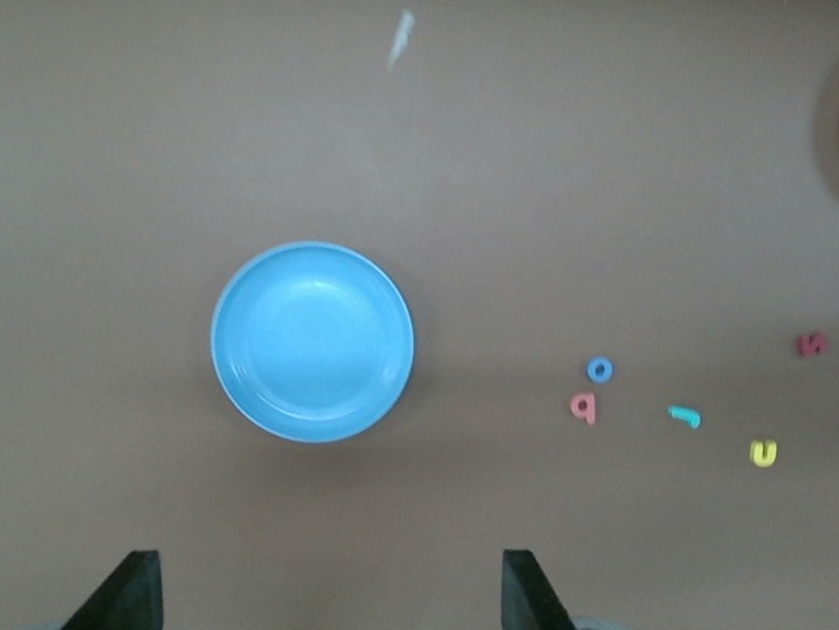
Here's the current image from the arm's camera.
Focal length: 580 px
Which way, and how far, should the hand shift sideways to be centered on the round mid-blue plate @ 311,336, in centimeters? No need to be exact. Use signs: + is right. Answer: -5
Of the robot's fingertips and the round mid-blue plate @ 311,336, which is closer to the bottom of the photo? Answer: the robot's fingertips
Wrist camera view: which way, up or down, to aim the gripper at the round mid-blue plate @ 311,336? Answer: up
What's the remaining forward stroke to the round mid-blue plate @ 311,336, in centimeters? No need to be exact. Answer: 43
